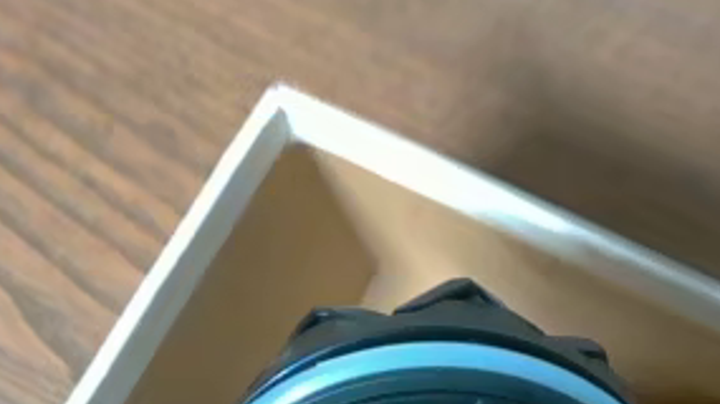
distance from camera to the spot at pixel [205, 99]:
260 millimetres
estimated depth of the spot at pixel [334, 246]:
183 millimetres
distance from camera to the spot at pixel [314, 190]:
157 millimetres
farther from lens, the spot at pixel [514, 157] or the spot at pixel [241, 248]:
the spot at pixel [514, 157]
the spot at pixel [569, 357] depth value:
80 millimetres
Distance (the spot at pixel [314, 190], the spot at pixel [241, 248]):
22 millimetres
the spot at pixel [514, 157] distance from the spot at pixel [291, 54]:
77 millimetres
depth at the spot at pixel [291, 54]:
260 millimetres
